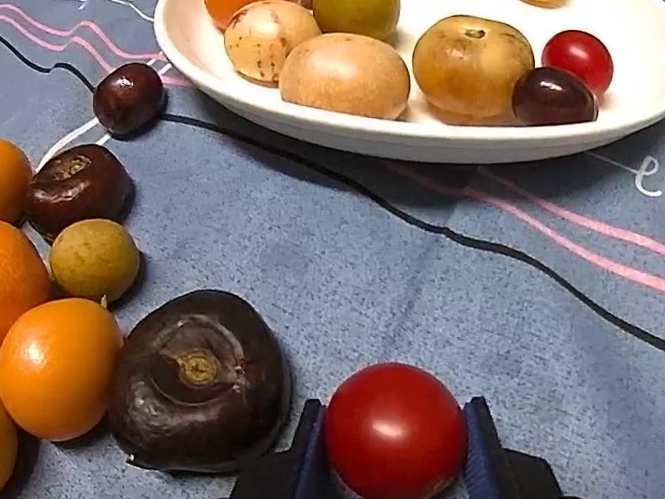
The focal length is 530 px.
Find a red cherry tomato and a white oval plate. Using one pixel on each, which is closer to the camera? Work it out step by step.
Red cherry tomato: pixel (395, 435), depth: about 10.4 cm
White oval plate: pixel (654, 100), depth: about 17.9 cm
Compare the depths: 10.4 < 17.9
Closer to the camera: red cherry tomato
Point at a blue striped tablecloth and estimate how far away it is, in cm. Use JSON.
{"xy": [577, 322], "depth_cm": 14.5}
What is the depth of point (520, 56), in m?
0.173
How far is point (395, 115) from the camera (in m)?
0.174
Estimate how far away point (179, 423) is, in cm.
10.8
